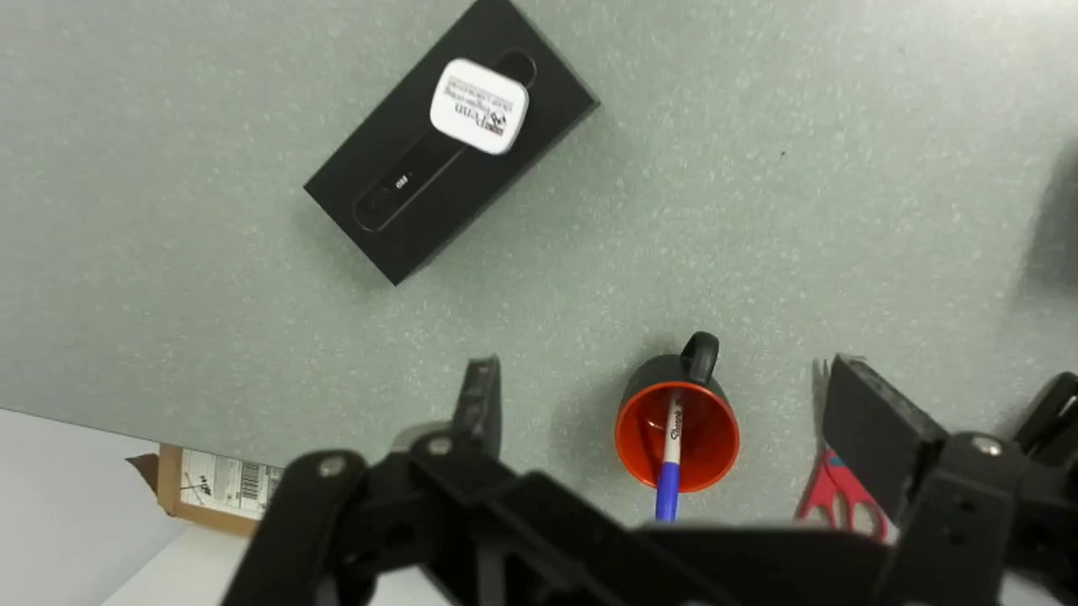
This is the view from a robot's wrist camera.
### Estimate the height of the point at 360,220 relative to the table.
around 0.077 m

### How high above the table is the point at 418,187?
around 0.074 m

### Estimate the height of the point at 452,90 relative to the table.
around 0.091 m

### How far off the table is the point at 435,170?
around 0.074 m

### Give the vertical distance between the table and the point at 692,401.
around 0.019 m

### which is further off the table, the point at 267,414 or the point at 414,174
the point at 414,174

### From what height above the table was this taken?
around 0.508 m

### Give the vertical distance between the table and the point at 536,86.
around 0.074 m

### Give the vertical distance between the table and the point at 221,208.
around 0.000 m

